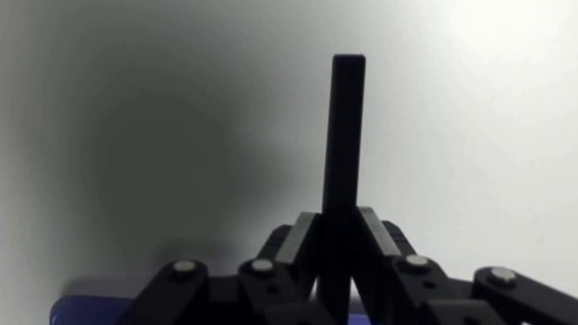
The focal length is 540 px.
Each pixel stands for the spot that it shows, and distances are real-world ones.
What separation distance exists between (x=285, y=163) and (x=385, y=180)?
61 millimetres

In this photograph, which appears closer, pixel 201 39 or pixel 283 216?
pixel 201 39

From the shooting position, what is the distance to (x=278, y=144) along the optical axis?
1.065 feet

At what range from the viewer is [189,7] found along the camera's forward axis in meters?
0.308

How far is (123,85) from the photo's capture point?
0.320 meters

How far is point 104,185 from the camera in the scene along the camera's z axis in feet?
1.098

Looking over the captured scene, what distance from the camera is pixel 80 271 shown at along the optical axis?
0.349 meters

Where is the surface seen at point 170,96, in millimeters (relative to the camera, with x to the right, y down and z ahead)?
(-72, -40, 321)

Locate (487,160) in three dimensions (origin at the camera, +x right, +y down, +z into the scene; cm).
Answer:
(11.4, -0.1, 32.2)

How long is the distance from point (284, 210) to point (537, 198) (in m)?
0.148

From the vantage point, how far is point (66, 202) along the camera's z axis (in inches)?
13.33

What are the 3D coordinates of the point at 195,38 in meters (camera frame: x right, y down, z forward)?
(-0.055, -0.072, 0.312)

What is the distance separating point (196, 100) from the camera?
0.320m

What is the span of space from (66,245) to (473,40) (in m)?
0.281

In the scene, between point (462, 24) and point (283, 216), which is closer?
point (462, 24)

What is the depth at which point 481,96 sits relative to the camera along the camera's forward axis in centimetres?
31.4

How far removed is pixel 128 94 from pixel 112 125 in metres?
0.022

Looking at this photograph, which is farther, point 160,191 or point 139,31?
point 160,191

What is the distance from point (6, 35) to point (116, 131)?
8.8cm

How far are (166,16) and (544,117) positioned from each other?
222 mm

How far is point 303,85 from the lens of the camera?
316mm
